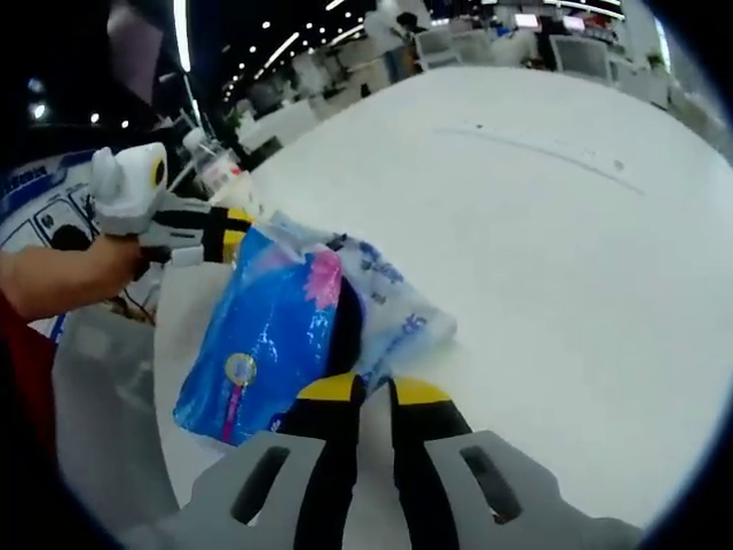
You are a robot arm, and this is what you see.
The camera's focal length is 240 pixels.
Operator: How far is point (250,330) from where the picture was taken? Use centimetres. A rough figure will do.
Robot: 12
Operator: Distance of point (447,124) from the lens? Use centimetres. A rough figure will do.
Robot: 31
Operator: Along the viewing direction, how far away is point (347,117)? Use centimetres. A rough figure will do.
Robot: 54
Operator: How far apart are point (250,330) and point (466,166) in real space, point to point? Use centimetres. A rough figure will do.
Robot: 24
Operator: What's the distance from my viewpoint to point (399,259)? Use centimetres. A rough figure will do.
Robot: 18
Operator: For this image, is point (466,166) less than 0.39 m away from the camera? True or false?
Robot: true
